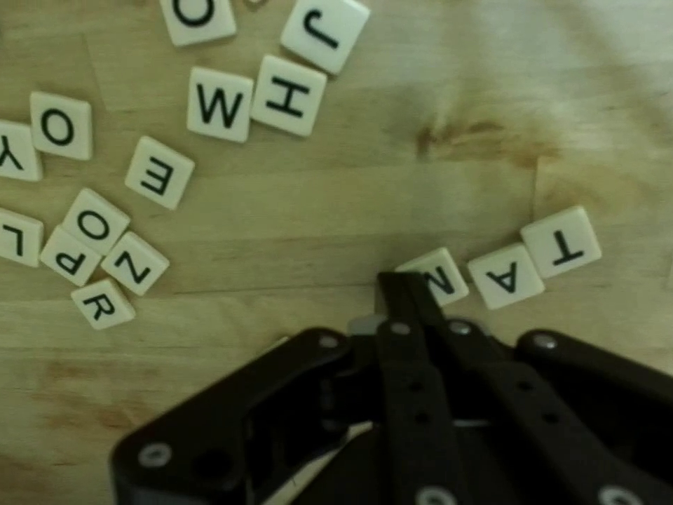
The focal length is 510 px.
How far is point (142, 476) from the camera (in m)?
0.08
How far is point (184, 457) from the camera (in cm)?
8.5
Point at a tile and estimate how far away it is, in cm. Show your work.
Location: (505, 274)
Edges: (478, 288), (534, 265)
Apparent size = sqrt((534 - 478)^2 + (288 - 265)^2) = 61 px
True size: about 1.8 cm
Distance from the camera = focal length * true size / apparent size = 510 * 1.8 / 61 = 15.0 cm
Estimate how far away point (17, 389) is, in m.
0.23
